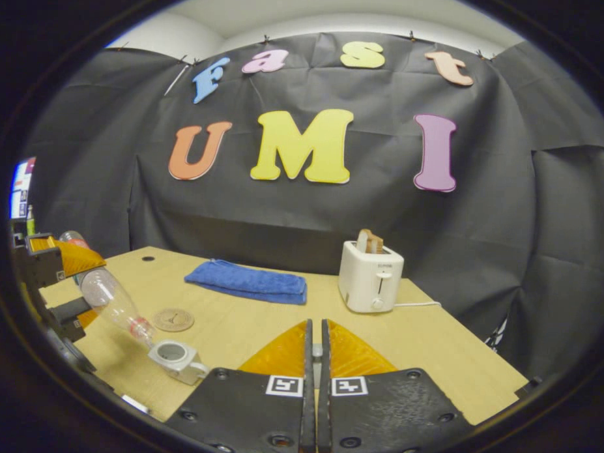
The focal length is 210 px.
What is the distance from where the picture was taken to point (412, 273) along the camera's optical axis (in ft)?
1.976

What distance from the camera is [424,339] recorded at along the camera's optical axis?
30.0 cm

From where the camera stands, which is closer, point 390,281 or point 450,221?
point 390,281

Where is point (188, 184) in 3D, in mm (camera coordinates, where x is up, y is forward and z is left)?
(197, 762, 474)

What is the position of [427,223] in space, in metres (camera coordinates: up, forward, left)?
(0.010, 0.556, -0.380)

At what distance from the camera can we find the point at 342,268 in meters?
0.584

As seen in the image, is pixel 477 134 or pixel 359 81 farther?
pixel 359 81

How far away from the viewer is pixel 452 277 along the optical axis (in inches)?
20.86

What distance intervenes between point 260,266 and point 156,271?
0.383m

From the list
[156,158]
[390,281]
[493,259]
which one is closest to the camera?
[390,281]

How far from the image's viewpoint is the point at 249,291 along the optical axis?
510 millimetres

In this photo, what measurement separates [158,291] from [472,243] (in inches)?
36.99

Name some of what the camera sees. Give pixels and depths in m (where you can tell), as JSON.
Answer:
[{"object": "bottle", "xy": [110, 302]}, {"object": "white flowered teapot", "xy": [175, 357]}, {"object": "coaster", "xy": [173, 319], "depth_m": 0.336}, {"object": "folded blue cloth", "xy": [247, 282], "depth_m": 0.542}, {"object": "white toaster", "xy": [369, 279], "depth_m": 0.420}, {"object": "wooden table", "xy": [266, 328], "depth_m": 0.375}]

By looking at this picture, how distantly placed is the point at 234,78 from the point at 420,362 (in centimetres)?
130.9

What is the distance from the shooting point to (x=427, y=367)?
0.707ft

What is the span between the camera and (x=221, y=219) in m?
0.723

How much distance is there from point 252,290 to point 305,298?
0.455ft

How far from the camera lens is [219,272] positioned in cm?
58.8
